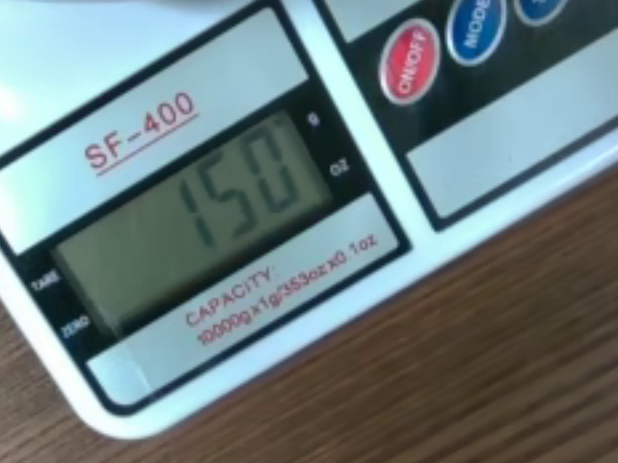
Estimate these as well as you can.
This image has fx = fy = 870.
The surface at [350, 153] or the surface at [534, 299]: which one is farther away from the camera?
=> The surface at [534, 299].
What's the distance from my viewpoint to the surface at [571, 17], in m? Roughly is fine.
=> Approximately 0.17m.
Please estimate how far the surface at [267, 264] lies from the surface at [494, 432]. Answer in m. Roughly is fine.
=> Approximately 0.07m.
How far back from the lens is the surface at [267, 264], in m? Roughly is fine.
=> Approximately 0.17m.
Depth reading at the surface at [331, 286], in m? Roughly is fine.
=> Approximately 0.17m.
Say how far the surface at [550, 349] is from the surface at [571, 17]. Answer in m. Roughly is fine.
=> Approximately 0.07m.
